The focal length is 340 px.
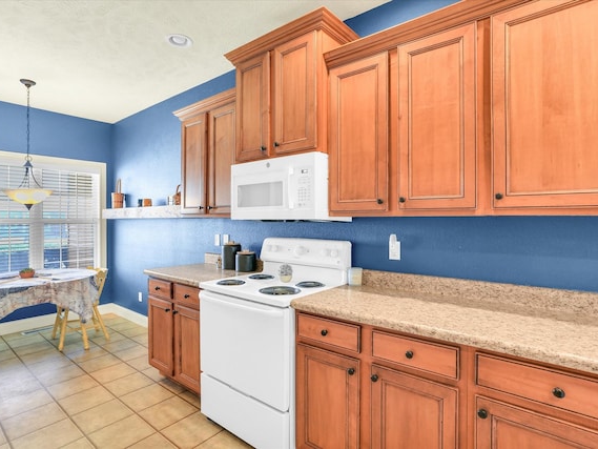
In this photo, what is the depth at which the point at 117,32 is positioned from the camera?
2.59 m

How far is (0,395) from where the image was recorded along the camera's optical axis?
271 cm

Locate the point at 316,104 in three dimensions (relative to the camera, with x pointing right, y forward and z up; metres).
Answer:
(0.11, 2.07, 0.73)

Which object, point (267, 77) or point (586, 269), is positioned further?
point (267, 77)

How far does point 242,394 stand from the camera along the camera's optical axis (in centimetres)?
206

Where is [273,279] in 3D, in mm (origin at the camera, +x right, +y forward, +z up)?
(-183, 2498, -401)

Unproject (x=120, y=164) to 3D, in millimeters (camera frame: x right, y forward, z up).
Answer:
(-2532, 4866, 852)

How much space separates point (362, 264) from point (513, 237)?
918mm

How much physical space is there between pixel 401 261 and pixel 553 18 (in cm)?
138

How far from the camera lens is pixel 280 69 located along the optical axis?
88.0 inches

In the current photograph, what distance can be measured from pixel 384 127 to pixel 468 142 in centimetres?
46

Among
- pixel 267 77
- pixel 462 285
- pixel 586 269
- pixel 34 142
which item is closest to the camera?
pixel 586 269

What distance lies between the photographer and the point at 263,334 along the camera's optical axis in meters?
1.91

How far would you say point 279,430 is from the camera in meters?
1.86

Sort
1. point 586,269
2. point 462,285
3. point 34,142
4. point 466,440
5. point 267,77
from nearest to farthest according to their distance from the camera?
1. point 466,440
2. point 586,269
3. point 462,285
4. point 267,77
5. point 34,142

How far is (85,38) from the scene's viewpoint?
2.68 m

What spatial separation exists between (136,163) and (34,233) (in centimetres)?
154

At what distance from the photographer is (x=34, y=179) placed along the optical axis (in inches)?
170

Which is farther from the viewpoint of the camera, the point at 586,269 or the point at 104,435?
the point at 104,435

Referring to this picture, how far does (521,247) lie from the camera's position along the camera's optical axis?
1.72m

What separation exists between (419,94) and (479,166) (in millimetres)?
489

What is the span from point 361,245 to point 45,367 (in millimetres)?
3174
